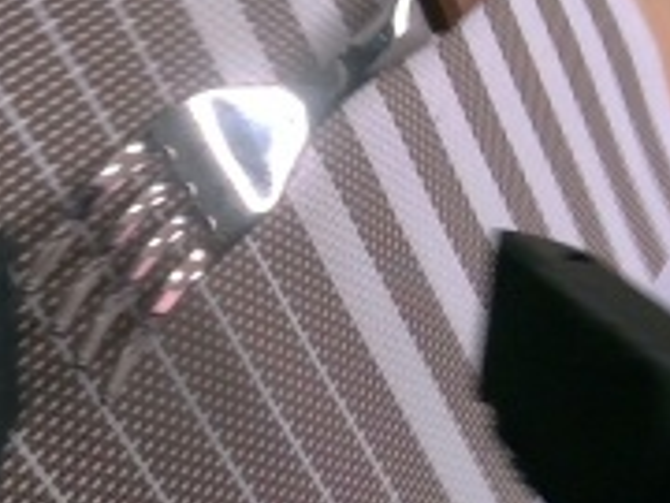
i need the depth for the fork at 284,121
a: 0.262m
b: 0.074m
c: 0.493m
d: 0.140m
d: 0.140m
ok so the spot at 254,352 and the spot at 537,9, which one is further away from the camera in this shot
a: the spot at 537,9
b: the spot at 254,352
a: the spot at 537,9
closer to camera: the spot at 437,448 or the spot at 586,121?
a: the spot at 586,121
b: the spot at 437,448
b: the spot at 437,448
